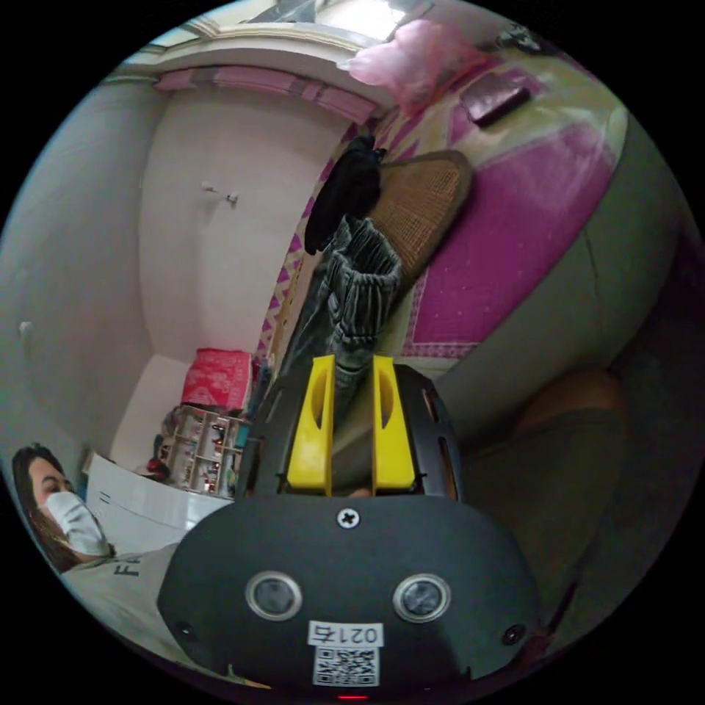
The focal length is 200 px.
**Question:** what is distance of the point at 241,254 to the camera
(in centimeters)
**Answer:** 203.3 centimeters.

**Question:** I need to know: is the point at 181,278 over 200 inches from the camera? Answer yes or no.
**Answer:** No.

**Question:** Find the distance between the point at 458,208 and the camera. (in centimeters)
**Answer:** 20.3 centimeters.

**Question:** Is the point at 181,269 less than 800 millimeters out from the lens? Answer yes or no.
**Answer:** No.

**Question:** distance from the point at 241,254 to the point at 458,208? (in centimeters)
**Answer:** 252.0 centimeters.

